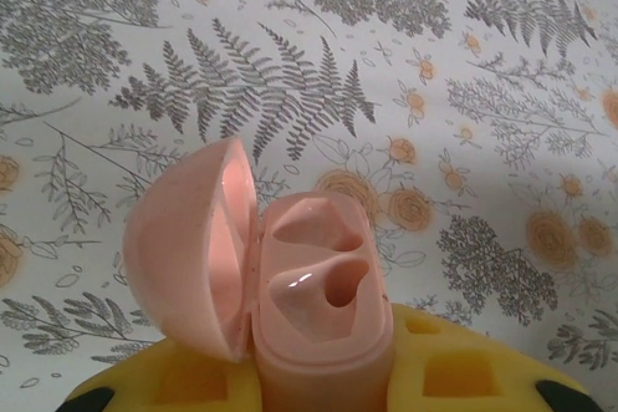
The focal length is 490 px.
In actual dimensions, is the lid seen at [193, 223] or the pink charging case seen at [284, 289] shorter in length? lid
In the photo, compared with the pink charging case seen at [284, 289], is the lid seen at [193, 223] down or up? up
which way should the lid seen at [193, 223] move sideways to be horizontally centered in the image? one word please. right
